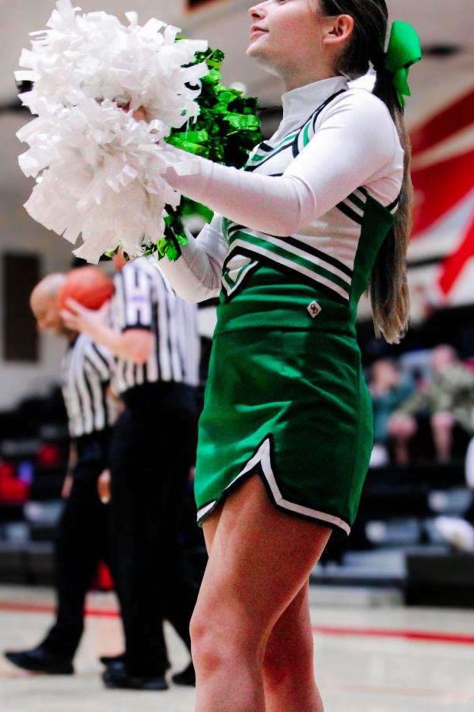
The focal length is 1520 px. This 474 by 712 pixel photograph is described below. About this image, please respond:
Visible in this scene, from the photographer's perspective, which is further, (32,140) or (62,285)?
(62,285)

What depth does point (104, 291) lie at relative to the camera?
525 cm

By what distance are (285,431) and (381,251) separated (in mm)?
427

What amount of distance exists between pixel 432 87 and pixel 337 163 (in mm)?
14849

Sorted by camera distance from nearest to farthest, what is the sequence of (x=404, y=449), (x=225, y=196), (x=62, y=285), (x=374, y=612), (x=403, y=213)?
(x=225, y=196), (x=403, y=213), (x=62, y=285), (x=374, y=612), (x=404, y=449)

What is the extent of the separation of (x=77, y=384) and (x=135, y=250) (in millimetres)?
3564

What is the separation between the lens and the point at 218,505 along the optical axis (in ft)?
7.39

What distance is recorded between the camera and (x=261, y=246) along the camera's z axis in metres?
2.28

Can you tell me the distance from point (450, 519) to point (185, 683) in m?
4.89

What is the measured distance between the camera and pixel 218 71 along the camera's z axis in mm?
2278

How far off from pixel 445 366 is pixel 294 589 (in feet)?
34.5

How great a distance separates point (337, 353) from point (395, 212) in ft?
0.95

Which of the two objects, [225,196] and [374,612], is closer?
[225,196]

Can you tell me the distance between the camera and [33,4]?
56.0 feet

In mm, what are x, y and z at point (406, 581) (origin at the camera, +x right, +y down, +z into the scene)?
(1187, 1577, 10562)

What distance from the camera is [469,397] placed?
483 inches

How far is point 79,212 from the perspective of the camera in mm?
2047

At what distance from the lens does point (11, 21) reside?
17.5 meters

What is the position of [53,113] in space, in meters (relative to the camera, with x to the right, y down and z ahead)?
(-0.25, -0.33, 2.05)

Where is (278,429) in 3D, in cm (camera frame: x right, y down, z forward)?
(6, 11, 220)

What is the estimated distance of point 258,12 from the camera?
241cm

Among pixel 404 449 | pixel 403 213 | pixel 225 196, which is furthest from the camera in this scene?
pixel 404 449

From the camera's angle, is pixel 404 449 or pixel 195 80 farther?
pixel 404 449
